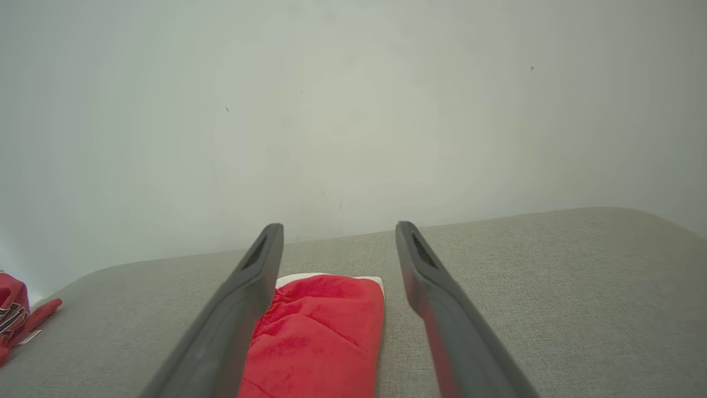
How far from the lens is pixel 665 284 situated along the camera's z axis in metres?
0.247

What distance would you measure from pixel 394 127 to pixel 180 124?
462mm

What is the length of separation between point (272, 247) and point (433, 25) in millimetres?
535

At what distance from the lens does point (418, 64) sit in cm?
52.2

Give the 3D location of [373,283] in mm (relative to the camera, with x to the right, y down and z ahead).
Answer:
(20, 82, 272)

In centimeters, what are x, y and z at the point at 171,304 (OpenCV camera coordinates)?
(-24.8, 14.2, 36.6)

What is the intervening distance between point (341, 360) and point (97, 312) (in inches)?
16.67

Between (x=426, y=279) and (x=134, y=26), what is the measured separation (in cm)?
77.0

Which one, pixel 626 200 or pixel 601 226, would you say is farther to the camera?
pixel 626 200

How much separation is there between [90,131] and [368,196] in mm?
683

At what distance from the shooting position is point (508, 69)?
1.649 ft

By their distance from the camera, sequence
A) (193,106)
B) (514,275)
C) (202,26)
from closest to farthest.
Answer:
(514,275), (202,26), (193,106)

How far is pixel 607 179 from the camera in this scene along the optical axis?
20.67 inches

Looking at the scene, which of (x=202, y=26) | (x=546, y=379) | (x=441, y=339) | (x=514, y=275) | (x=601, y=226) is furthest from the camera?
(x=202, y=26)

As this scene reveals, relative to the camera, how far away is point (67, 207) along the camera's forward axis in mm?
749

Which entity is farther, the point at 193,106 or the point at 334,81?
the point at 193,106

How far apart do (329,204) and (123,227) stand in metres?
0.586

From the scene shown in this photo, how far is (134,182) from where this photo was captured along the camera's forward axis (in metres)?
0.689

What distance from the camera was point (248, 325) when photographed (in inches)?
2.90

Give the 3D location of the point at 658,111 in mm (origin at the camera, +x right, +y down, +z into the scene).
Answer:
(526, -151, 482)

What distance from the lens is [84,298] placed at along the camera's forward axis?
17.54 inches

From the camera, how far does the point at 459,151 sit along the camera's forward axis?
0.554 meters

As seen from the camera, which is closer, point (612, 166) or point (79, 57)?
point (612, 166)
